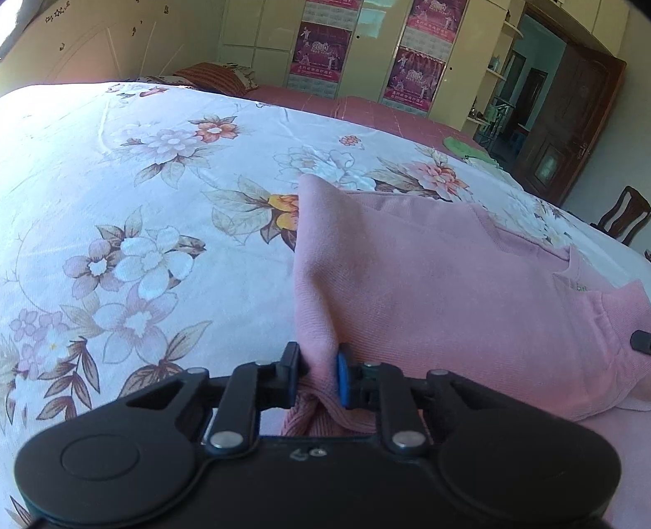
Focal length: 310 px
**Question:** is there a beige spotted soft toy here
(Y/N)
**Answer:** N

**Question:** Give me the depth of the flowered bed at (x=120, y=204). If it isn't there, say "can't see it".
**Answer:** 20.5 cm

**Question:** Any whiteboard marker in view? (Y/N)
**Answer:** N

